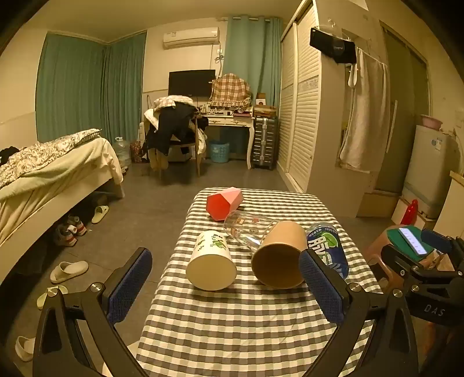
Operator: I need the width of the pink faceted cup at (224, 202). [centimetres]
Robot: About 5.2 cm.
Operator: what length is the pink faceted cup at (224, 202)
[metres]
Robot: About 0.097 m.
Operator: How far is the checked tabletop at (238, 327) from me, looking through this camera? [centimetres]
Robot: About 18.7 cm.
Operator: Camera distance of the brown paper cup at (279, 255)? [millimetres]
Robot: About 286 mm.
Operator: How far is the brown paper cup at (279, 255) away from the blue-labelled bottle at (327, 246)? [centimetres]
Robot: About 8.5 cm.
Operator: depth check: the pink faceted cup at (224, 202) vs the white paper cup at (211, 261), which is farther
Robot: The pink faceted cup.
